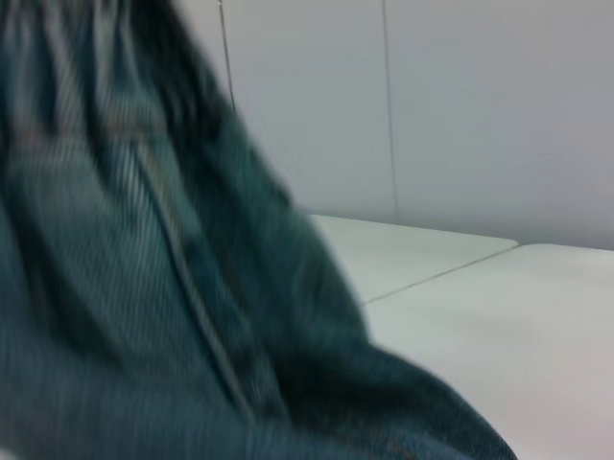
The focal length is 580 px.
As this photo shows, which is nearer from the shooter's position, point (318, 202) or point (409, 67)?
point (409, 67)

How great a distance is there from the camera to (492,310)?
1.661 feet

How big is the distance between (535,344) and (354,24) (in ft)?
2.134

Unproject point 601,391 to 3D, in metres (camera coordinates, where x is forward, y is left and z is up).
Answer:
(0.356, -0.181, -0.095)

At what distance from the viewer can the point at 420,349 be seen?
44.1cm

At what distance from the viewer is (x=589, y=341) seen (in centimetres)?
42.7

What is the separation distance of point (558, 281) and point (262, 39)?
2.420 ft

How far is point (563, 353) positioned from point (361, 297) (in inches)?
8.12

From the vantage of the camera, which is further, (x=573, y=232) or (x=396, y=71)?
(x=396, y=71)

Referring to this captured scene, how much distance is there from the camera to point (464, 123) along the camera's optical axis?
81.3cm

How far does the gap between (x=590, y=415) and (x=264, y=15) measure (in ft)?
3.042

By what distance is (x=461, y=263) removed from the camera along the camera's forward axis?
0.662m

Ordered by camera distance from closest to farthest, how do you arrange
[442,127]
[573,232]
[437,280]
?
1. [437,280]
2. [573,232]
3. [442,127]

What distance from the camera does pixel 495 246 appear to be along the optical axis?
0.721 m

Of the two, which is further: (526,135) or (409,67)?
(409,67)

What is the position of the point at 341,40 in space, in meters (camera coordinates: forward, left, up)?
(0.953, -0.065, 0.315)

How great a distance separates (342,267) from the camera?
0.693 m

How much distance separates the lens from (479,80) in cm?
78.7

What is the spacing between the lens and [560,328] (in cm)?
45.7

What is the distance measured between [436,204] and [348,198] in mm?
179

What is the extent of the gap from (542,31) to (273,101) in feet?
1.702

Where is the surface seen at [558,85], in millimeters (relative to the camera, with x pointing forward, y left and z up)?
(710, -310, 179)

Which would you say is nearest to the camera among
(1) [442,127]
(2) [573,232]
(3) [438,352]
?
(3) [438,352]
